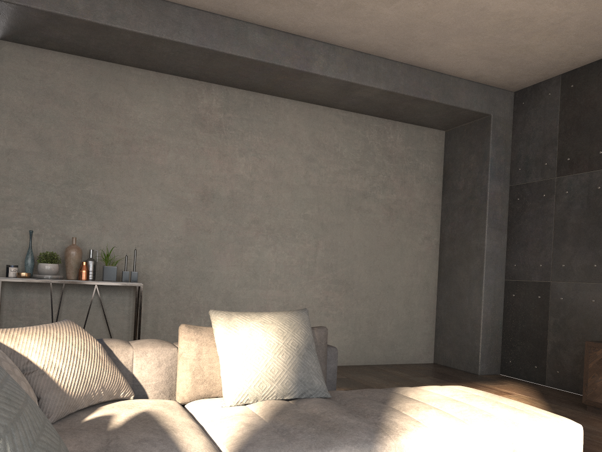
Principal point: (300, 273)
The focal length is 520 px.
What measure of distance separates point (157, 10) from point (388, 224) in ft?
10.4

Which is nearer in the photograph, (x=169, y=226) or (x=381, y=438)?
(x=381, y=438)

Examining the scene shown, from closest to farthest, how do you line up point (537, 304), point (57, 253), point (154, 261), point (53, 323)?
point (53, 323) < point (57, 253) < point (154, 261) < point (537, 304)

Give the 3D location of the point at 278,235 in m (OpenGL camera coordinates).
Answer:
(-0.23, 0.39, -5.31)

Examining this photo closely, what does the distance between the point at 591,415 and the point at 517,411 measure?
198cm

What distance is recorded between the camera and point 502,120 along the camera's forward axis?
5557 mm

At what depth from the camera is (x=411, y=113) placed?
18.4ft

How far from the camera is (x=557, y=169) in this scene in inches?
200

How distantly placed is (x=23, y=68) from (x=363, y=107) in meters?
3.18

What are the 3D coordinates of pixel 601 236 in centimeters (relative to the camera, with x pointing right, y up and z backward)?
(267, 33, -462)

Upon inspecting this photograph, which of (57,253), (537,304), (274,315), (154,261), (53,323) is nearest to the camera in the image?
(53,323)

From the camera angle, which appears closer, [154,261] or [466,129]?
[154,261]

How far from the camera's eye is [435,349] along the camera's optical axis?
6.14m

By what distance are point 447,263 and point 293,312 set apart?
12.5 ft

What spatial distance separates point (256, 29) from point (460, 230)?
3.06 meters

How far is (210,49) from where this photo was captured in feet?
13.9

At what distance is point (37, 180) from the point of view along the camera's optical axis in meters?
4.39

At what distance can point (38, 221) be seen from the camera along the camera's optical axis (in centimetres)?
440

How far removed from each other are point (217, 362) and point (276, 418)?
20.3 inches

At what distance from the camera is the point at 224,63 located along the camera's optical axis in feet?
14.8

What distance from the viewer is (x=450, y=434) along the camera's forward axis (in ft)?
7.00

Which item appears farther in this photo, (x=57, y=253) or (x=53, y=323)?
(x=57, y=253)

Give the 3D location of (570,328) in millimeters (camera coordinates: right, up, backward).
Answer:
(2520, -514, -4853)
